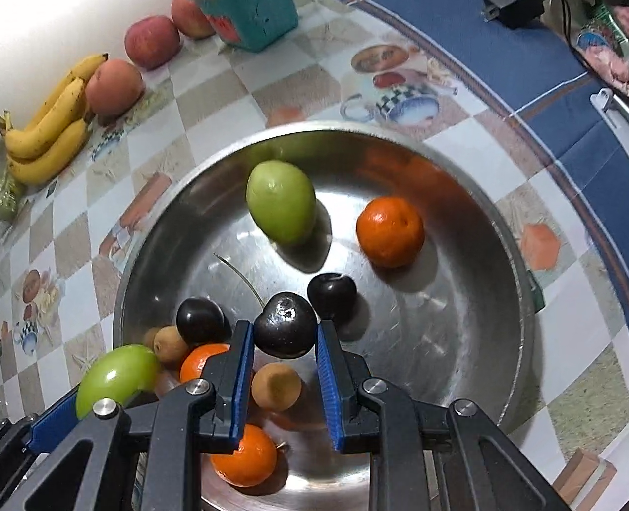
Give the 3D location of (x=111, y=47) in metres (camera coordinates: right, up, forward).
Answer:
(-0.286, 0.307, 0.291)

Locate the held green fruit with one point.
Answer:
(117, 377)

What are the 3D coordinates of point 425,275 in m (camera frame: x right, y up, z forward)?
(0.063, -0.011, 0.164)

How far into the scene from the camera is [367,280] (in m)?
0.171

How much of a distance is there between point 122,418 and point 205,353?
8.9 centimetres

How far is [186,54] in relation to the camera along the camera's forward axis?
0.970 ft

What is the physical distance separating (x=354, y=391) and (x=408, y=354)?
0.278 feet

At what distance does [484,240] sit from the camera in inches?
5.47

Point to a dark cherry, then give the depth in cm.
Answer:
[285, 325], 11.6 cm

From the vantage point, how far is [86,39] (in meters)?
0.259

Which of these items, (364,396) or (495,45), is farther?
(495,45)

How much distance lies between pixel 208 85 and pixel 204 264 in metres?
0.187

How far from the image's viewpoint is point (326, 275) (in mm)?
155

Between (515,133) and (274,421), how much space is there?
25.2cm

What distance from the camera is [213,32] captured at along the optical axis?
0.957ft

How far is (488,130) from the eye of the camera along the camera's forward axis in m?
0.180

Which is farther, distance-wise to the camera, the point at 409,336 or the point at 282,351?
the point at 409,336

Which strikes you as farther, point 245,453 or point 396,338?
point 396,338

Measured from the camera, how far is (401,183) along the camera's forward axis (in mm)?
168
